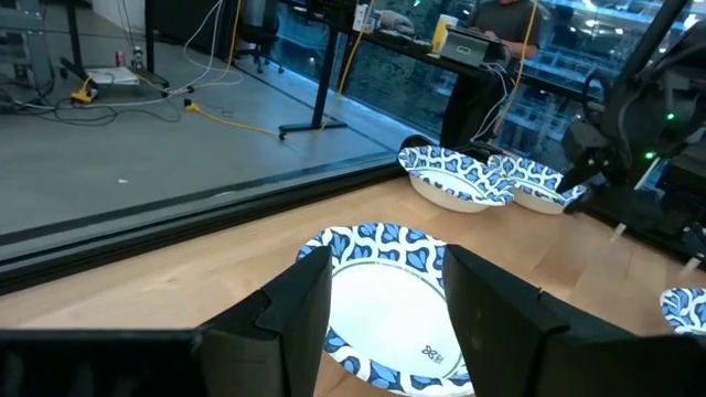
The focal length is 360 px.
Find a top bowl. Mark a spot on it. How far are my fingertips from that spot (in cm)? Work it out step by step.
Where the fingertips would meet: at (389, 264), depth ≈ 11.0 cm
Top bowl: at (535, 178), depth ≈ 66.6 cm
Forward = object depth - fingertip depth = 66.6 - 11.0 = 55.6 cm
Right of the fingertips ≈ 32.6 cm
Down from the fingertips ≈ -6.3 cm
Total distance = sqrt(forward^2 + right^2 + down^2) = sqrt(55.6^2 + 32.6^2 + (-6.3)^2) = 64.8 cm
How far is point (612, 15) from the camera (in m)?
2.539
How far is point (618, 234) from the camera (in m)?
0.614
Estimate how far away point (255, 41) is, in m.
3.662
